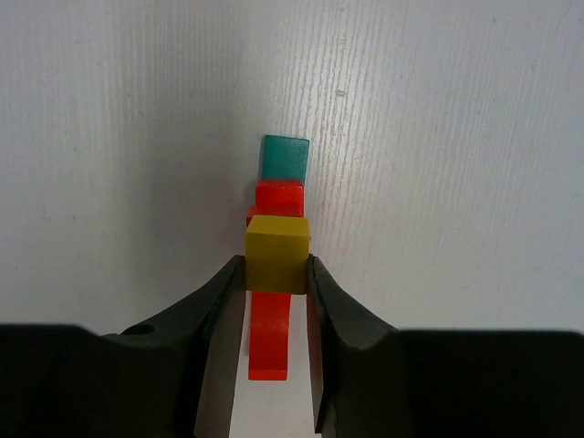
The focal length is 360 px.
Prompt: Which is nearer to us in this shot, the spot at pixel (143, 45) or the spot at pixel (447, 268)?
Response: The spot at pixel (143, 45)

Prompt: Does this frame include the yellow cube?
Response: Yes

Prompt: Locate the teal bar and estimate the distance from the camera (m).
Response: (286, 157), 0.205 metres

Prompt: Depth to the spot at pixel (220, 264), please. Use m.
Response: 0.230 metres

